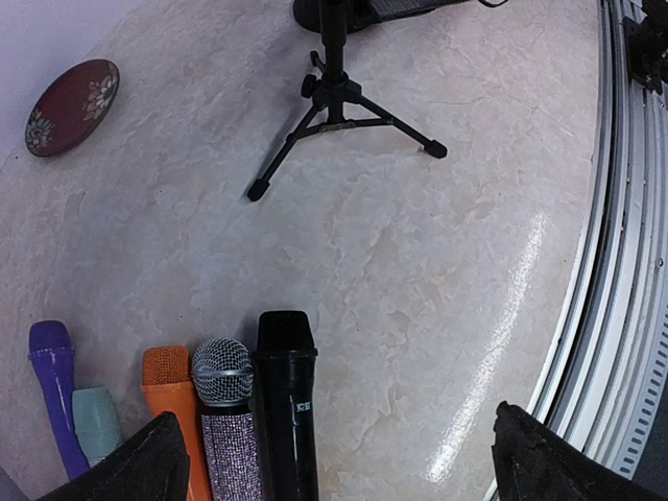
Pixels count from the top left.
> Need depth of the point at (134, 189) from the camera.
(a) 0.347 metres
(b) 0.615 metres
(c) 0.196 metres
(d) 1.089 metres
a
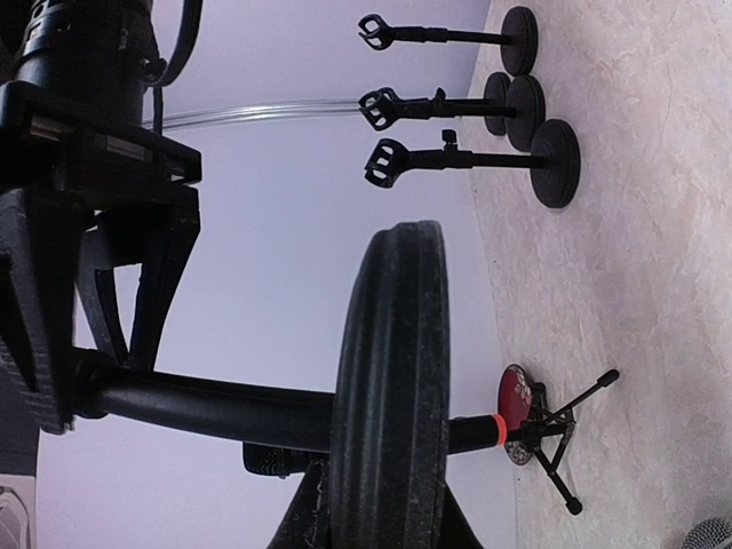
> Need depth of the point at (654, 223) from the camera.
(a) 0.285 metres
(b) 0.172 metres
a
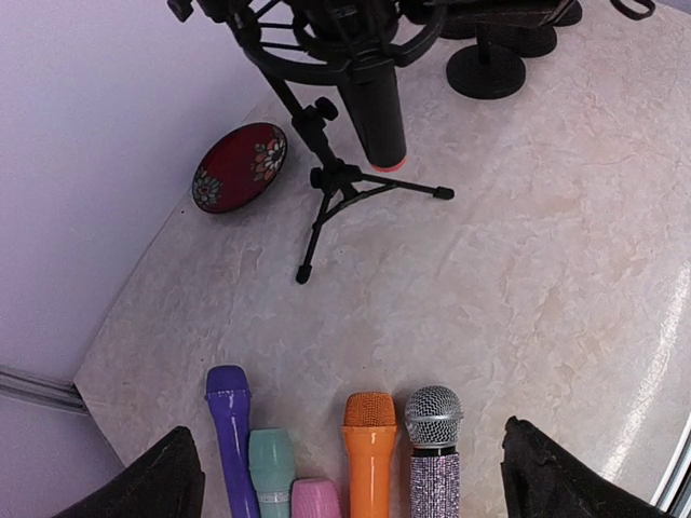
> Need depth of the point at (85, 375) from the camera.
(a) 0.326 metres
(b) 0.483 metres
b
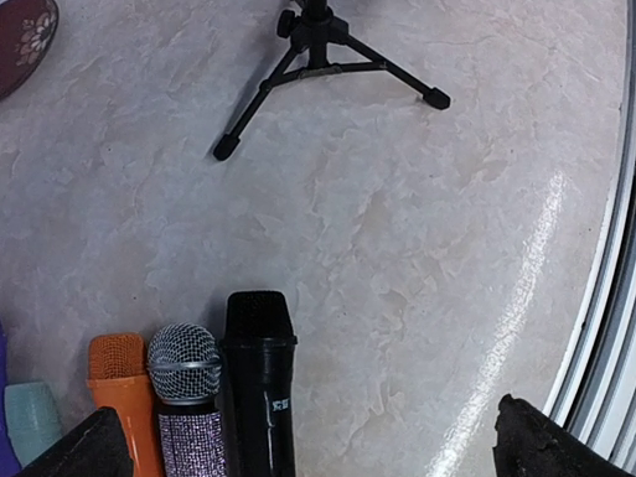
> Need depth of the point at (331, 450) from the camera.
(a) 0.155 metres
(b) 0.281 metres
b
